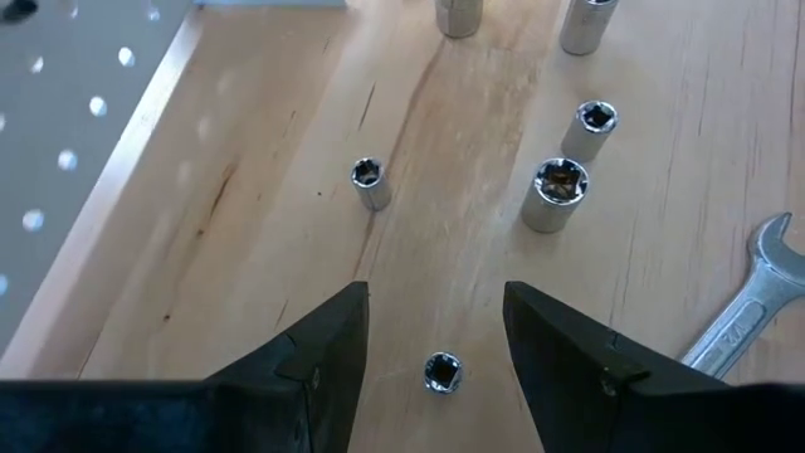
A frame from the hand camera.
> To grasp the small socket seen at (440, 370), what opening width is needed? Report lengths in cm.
1.0
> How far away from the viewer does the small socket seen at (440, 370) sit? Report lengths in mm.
116
